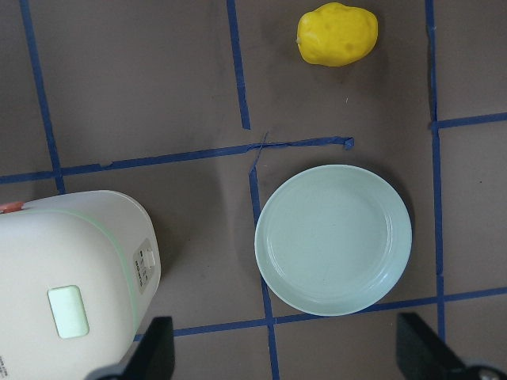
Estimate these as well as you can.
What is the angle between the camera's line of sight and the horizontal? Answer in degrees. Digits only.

80

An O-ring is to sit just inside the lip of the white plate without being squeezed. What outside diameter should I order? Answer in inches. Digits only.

7

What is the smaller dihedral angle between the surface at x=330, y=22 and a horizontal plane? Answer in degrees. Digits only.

10

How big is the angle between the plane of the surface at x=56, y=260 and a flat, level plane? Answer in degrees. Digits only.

12

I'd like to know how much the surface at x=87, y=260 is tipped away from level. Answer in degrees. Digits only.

33

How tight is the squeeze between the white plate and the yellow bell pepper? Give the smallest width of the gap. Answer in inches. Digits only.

5

